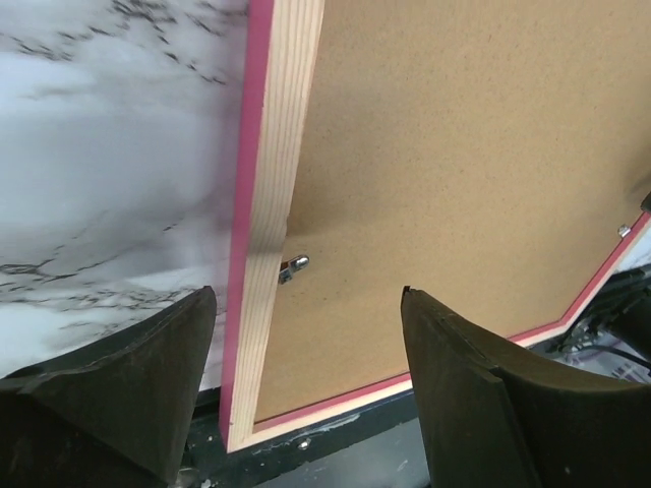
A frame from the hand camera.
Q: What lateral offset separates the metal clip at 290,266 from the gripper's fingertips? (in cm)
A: 1.1 centimeters left.
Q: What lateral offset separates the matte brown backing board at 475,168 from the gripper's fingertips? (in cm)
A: 8.0 centimeters right.
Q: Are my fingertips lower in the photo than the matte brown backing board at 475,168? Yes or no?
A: Yes.
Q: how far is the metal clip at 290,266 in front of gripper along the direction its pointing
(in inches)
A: 1.1 inches.
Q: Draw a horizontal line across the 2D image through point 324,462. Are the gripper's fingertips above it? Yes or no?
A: Yes.
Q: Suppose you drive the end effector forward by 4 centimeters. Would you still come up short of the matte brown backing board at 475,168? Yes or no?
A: Yes.
